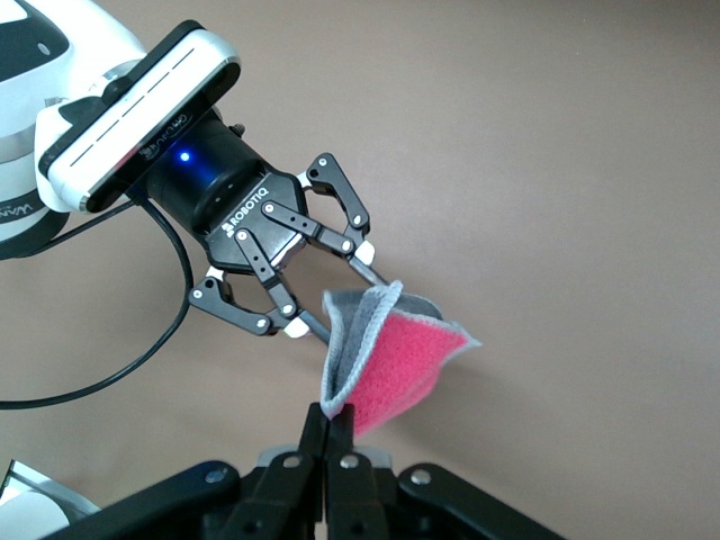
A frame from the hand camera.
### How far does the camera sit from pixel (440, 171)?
approx. 54.0 centimetres

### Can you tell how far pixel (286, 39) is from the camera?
approx. 59.7 centimetres

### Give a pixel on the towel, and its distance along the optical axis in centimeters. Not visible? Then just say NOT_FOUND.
(388, 354), 18.0 centimetres

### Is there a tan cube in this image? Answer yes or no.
no

